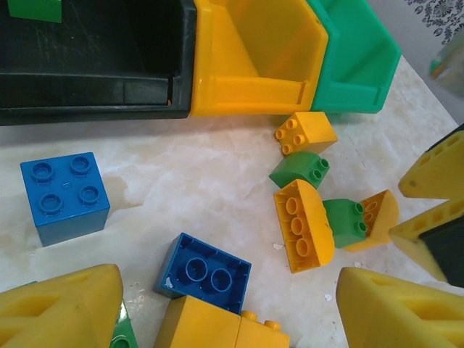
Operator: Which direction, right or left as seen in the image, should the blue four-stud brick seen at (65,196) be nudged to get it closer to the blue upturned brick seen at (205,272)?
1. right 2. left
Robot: 1.
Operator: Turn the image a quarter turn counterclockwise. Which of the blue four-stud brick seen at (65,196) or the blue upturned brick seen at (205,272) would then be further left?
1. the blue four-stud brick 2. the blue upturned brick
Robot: 1.
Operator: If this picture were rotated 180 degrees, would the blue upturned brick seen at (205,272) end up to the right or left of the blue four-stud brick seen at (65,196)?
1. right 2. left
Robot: 2.
